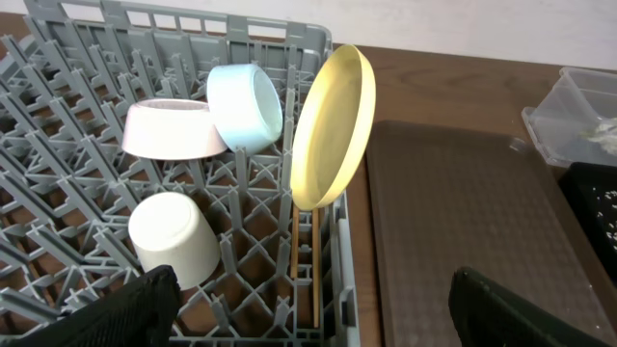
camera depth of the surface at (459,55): 69.7 centimeters
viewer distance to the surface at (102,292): 32.0 centimeters
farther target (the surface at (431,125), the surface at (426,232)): the surface at (431,125)
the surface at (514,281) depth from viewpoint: 38.4 centimeters
